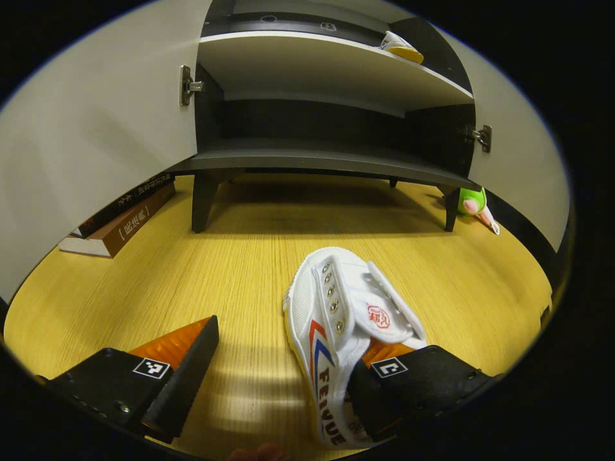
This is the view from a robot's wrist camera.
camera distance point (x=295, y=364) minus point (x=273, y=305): -4.2 cm
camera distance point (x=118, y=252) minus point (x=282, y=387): 7.3 cm
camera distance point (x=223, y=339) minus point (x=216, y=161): -4.3 cm
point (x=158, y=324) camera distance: 11.1 cm
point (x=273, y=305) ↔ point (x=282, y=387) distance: 7.5 cm
